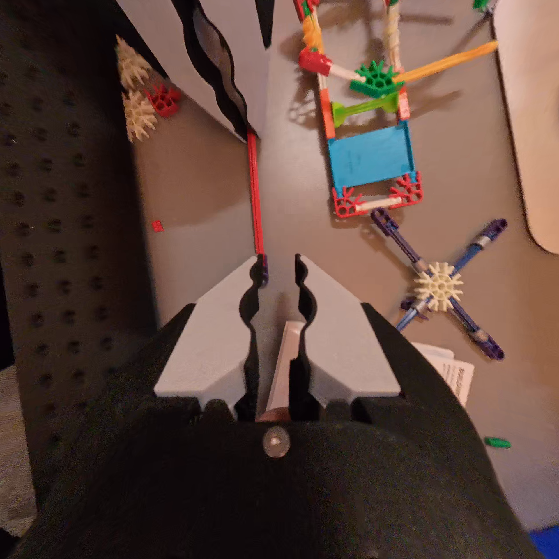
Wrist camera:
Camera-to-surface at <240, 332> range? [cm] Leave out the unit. 8.0
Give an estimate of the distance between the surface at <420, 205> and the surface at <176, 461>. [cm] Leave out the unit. 22.4
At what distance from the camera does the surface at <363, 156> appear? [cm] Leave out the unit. 18.2
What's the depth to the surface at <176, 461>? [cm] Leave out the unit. 4.6
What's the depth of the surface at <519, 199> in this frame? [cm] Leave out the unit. 19.7
